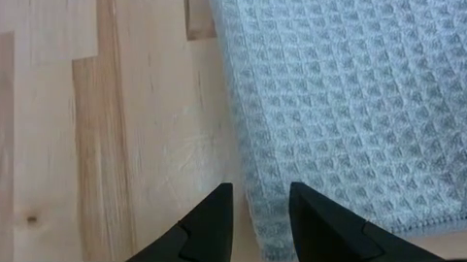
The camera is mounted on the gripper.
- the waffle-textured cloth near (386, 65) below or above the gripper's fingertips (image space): above
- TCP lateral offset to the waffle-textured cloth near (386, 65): right 5 centimeters
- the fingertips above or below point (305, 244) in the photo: above
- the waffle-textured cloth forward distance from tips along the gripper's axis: 4 centimeters
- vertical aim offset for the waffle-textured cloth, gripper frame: up 4 centimeters
